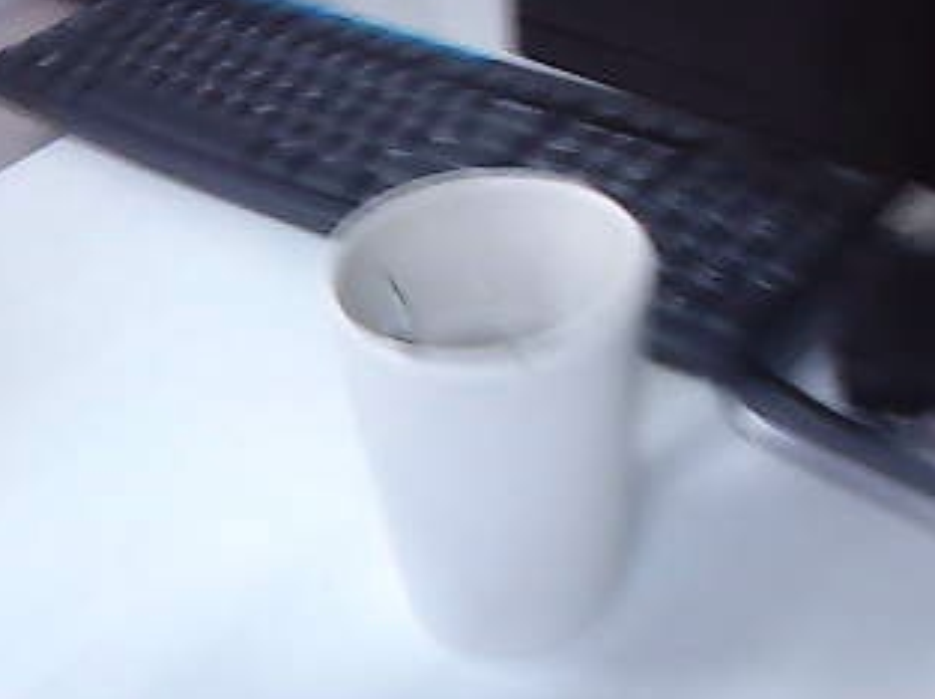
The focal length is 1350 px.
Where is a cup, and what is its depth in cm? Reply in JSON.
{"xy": [491, 288], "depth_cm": 38.8}
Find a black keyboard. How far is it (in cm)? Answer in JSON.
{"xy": [297, 109], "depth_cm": 61.3}
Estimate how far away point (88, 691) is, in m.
0.42
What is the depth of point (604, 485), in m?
0.37
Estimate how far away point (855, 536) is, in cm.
43.4
